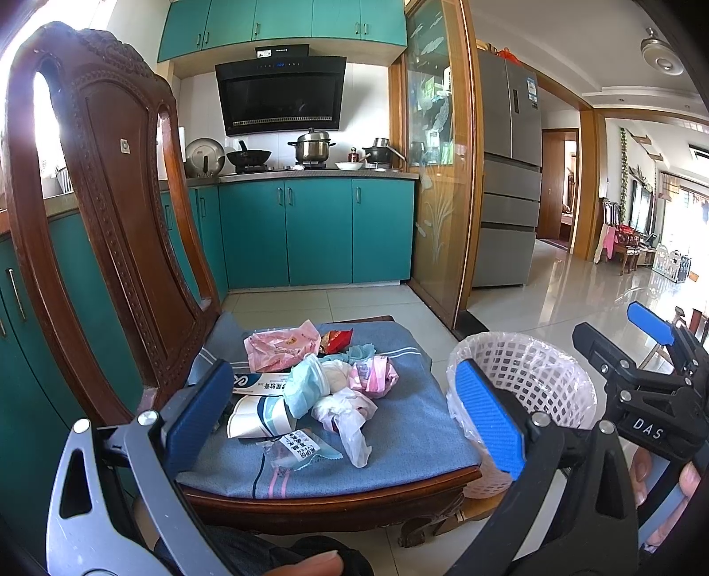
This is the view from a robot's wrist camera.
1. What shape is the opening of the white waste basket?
Round
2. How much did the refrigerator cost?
Can't tell from the photo.
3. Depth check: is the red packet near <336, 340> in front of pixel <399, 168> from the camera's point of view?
yes
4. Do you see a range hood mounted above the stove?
Yes, a black range hood is mounted above the stove.
